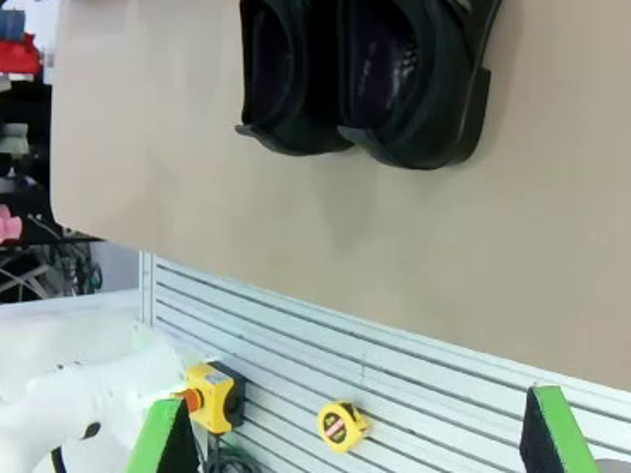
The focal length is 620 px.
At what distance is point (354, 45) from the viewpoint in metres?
0.398

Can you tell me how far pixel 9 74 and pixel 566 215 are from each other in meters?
1.754

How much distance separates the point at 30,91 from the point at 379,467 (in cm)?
160.1

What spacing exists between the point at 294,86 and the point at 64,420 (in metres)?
0.638

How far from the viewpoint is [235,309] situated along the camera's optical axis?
2.894 feet

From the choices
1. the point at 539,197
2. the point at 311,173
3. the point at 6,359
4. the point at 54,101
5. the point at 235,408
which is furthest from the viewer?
the point at 6,359

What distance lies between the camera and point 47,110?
5.717ft

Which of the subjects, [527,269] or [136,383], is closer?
[527,269]

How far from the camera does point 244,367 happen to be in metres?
0.878

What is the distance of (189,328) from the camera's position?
0.969 m

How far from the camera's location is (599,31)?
355 mm

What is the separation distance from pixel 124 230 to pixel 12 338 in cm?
126.8

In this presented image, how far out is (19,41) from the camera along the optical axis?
5.369 feet

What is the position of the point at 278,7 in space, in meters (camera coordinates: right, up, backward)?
(-0.028, 0.165, -0.429)

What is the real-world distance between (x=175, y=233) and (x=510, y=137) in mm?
432

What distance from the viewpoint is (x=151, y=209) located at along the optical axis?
75.5 centimetres

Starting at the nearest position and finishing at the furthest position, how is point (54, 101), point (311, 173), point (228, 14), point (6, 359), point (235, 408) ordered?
point (311, 173) → point (228, 14) → point (235, 408) → point (54, 101) → point (6, 359)

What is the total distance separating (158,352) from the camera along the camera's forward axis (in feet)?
3.179

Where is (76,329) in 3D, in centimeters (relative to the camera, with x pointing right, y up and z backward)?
(-80.5, -31.4, -198.1)

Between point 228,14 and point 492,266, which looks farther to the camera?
point 228,14

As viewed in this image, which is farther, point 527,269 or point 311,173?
point 311,173

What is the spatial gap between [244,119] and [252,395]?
1.673 ft

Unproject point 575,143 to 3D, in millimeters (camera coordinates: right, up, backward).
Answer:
(167, 60, -376)
